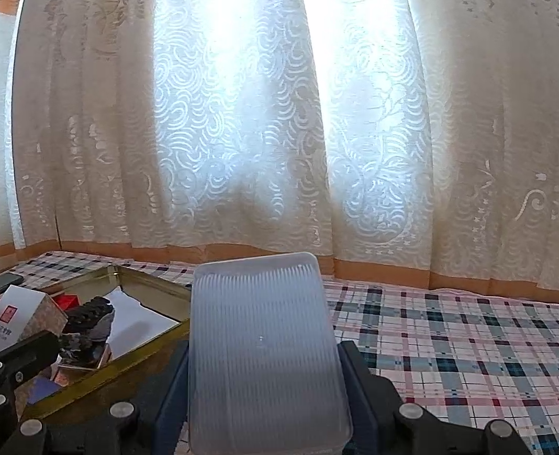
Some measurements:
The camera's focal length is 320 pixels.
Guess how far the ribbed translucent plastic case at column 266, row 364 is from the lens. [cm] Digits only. 9.8
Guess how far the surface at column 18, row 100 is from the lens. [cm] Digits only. 50.1
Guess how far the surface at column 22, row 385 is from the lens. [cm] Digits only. 10.6
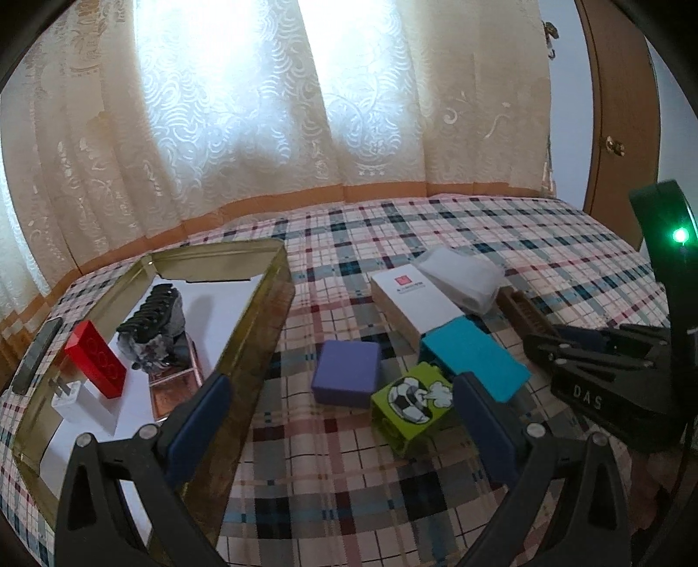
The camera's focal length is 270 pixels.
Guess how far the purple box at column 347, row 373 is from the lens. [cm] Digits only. 15.3
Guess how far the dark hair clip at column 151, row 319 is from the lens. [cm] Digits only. 14.0
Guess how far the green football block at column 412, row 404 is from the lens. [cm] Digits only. 12.0
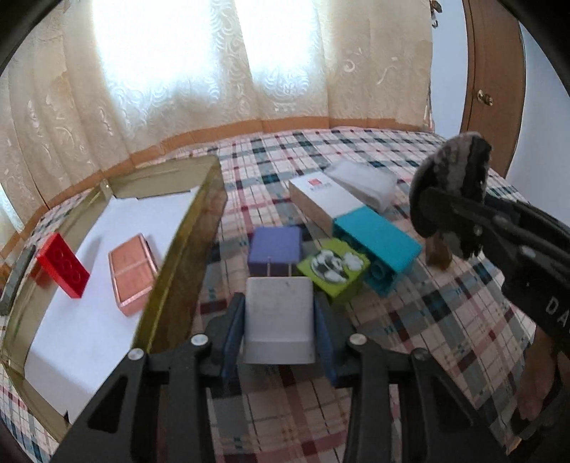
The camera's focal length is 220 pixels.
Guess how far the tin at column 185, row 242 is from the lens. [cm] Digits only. 13.8
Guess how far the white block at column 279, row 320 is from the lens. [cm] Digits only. 10.5
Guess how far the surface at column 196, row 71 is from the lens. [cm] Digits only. 28.1
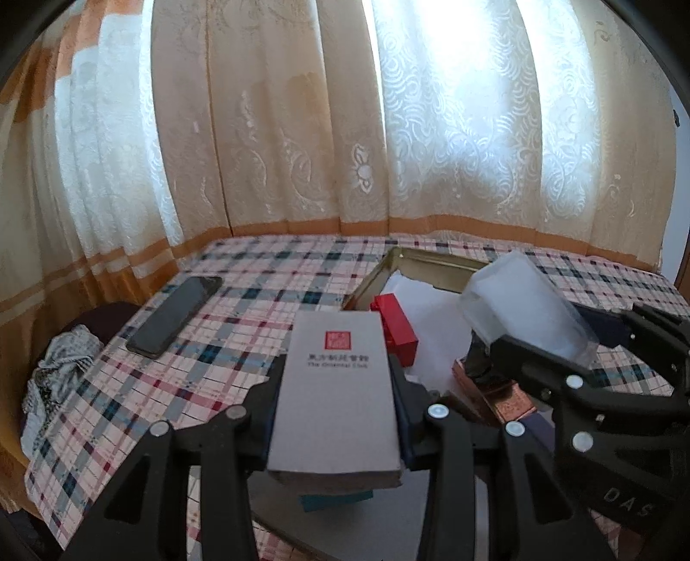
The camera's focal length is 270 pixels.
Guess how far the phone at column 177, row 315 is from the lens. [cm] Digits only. 28.9
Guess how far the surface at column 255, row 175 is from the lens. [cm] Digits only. 41.8
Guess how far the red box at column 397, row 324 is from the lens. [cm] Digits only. 20.8
